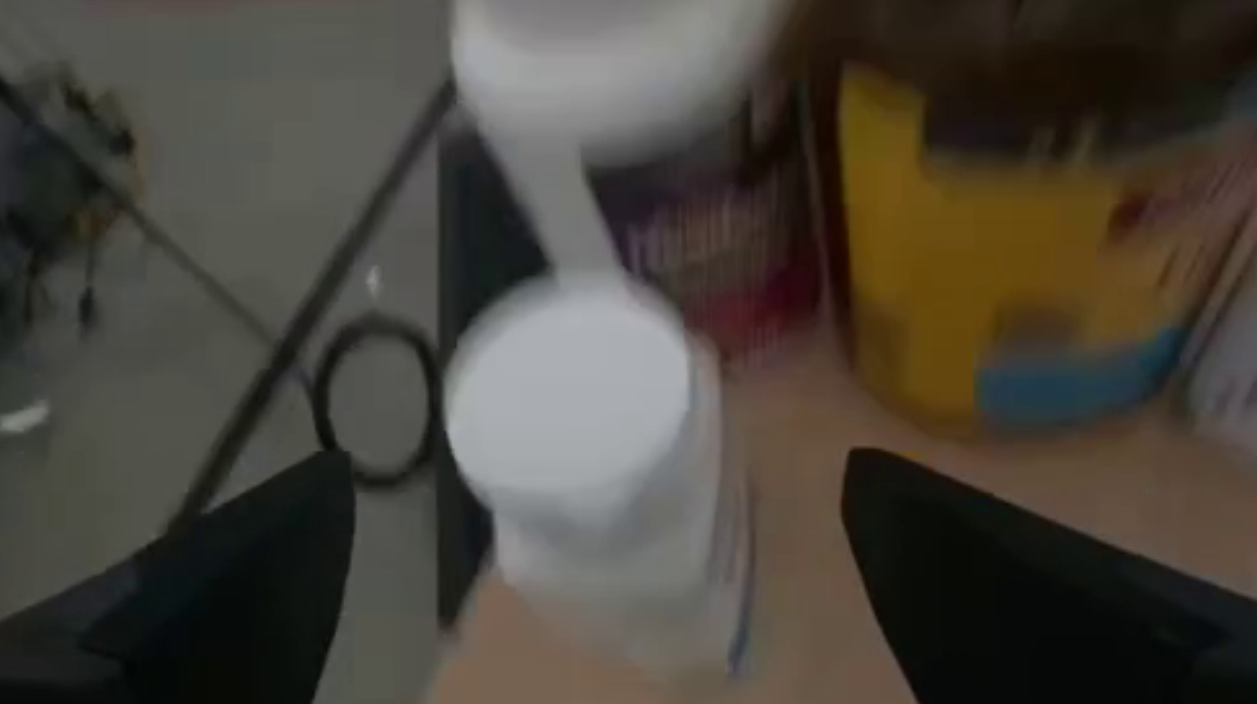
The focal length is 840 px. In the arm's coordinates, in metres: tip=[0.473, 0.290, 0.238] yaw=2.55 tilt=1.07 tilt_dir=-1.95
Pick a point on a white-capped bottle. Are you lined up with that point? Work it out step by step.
White-capped bottle: pixel (582, 455)
Going straight down, the gripper lands at: (628, 529)
Offset right in the picture ≈ -0.004 m
Offset up in the picture ≈ 0.007 m
Picture right, in the arm's axes = (cos(yaw), sin(yaw)) = (cos(2.55), sin(2.55)) = (-0.830, 0.558)
Picture up, in the arm's axes = (-sin(yaw), cos(yaw)) = (-0.558, -0.830)
Move = offset right * picture right + offset up * picture up = -0.004 * (-0.830, 0.558) + 0.007 * (-0.558, -0.830) = (-0.001, -0.008) m
New position = tip + move = (0.473, 0.290) + (-0.001, -0.008) = (0.472, 0.282) m
Distance to move = sqrt((-0.001)^2 + (-0.008)^2) = 0.008 m
Lined up (within 0.02 m)? 0.008 < 0.02, so yes
